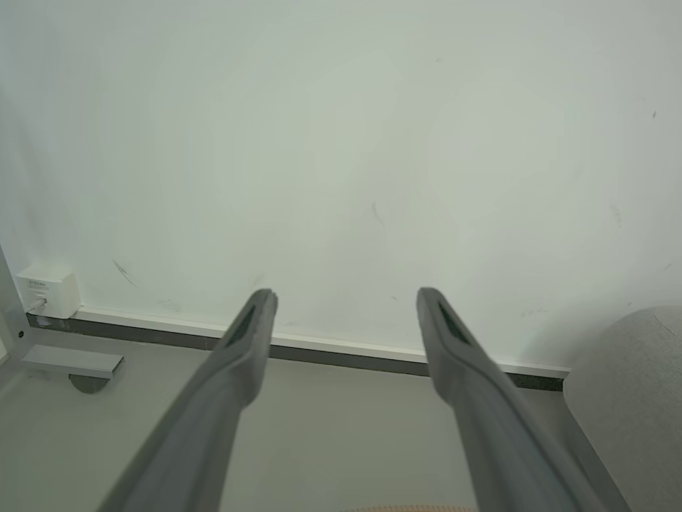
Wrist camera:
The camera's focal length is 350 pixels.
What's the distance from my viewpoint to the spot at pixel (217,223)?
59.7 cm.

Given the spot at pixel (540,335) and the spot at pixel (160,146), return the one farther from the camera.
The spot at pixel (540,335).

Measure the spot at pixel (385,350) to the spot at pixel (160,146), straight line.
56.7 cm.

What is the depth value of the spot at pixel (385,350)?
73.9 cm.

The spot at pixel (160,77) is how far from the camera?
48.9 cm.

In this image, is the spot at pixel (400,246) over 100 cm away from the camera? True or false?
False.

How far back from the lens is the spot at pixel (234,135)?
52.9 cm.

